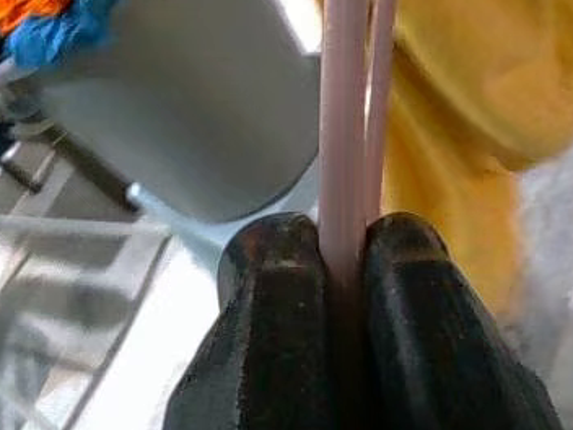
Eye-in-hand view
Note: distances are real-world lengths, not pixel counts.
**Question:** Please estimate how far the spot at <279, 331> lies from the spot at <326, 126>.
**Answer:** about 3.6 centimeters

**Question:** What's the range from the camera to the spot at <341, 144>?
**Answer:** about 8.9 centimeters

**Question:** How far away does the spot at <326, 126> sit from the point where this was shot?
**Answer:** about 9.0 centimeters

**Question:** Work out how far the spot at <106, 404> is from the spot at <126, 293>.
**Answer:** about 21.8 centimeters

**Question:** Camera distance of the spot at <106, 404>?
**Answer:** about 111.9 centimeters

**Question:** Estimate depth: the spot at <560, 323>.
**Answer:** about 79.8 centimeters

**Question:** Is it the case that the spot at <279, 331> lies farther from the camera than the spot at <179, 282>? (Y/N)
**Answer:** N

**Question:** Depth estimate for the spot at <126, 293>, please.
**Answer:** about 125.6 centimeters

